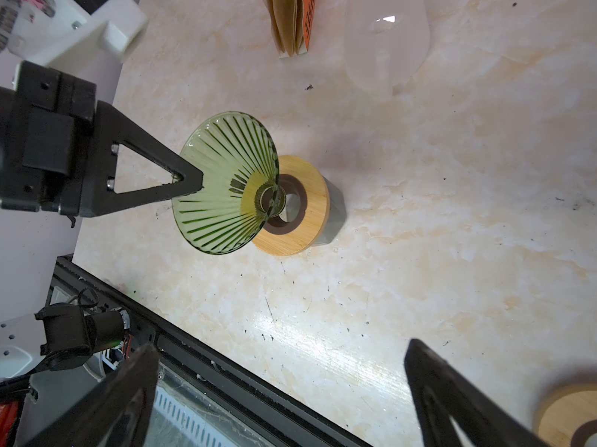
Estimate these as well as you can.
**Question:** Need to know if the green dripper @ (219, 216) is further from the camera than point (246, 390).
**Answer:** no

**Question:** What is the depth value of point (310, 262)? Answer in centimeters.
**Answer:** 35.6 centimeters

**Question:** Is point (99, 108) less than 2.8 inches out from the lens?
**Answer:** no

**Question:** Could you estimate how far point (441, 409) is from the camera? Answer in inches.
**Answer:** 3.2 inches

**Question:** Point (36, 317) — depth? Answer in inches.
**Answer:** 12.9 inches

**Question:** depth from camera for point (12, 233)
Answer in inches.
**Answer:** 20.7 inches

